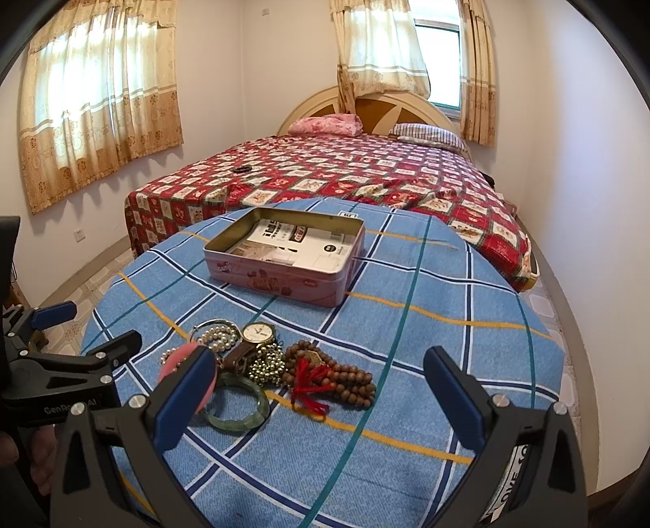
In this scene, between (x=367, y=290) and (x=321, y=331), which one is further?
(x=367, y=290)

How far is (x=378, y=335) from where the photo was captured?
24.7cm

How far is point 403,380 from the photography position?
20.3cm

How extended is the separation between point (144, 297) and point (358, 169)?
0.78 m

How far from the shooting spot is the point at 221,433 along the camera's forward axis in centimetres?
16.3

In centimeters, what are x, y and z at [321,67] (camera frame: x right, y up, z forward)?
(4.5, 204.1, 178.5)

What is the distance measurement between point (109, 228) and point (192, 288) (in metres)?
1.91

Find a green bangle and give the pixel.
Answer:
(238,406)

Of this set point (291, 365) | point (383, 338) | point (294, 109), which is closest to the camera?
point (291, 365)

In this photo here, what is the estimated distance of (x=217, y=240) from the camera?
1.132 ft

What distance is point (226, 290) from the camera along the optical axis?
12.44 inches

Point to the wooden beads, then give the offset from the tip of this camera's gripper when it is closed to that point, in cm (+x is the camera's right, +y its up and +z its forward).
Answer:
(333, 378), offset (1.2, -4.6, 6.2)

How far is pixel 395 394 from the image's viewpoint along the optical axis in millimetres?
191

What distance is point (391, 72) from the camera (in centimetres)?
156.5

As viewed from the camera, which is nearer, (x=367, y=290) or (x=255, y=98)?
(x=367, y=290)

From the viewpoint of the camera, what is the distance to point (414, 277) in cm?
31.6

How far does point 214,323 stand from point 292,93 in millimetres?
2651

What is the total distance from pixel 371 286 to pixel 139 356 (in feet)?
0.97

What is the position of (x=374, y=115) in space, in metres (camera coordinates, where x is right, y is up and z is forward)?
(0.528, 1.499, 1.913)
